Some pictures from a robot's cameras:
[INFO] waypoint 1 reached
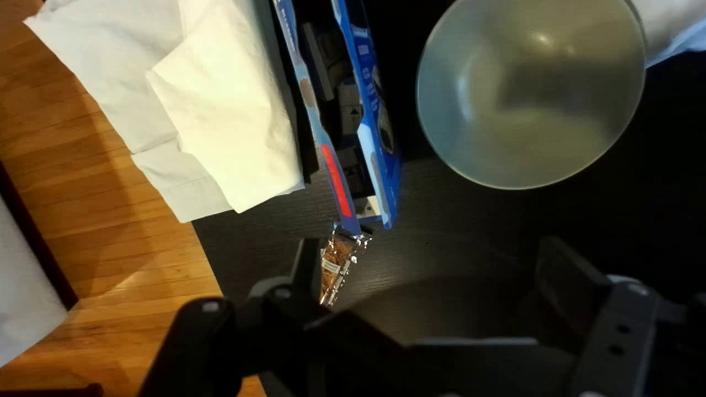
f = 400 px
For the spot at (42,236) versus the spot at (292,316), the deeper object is the spot at (42,236).
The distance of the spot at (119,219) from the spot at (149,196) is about 6.6 inches.
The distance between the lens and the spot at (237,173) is 15.9 inches.
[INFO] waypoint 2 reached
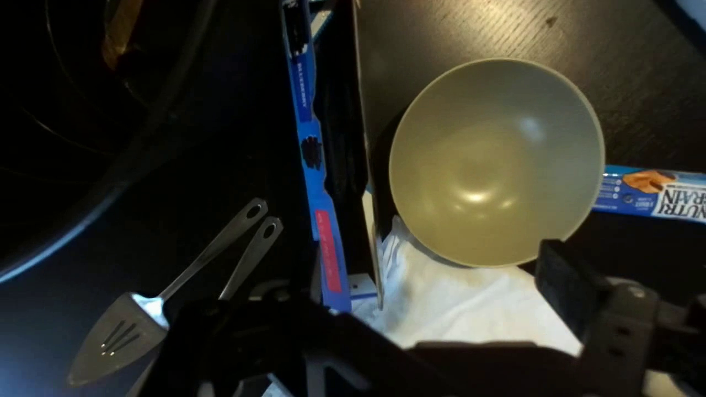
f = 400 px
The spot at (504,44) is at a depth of 14.0 inches.
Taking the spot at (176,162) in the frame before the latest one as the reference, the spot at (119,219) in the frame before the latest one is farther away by 35.9 inches.
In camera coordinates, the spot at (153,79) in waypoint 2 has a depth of 14.6 inches.
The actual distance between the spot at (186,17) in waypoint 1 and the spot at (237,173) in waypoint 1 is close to 5.8 inches.
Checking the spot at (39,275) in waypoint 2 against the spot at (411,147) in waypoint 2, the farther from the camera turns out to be the spot at (39,275) in waypoint 2.
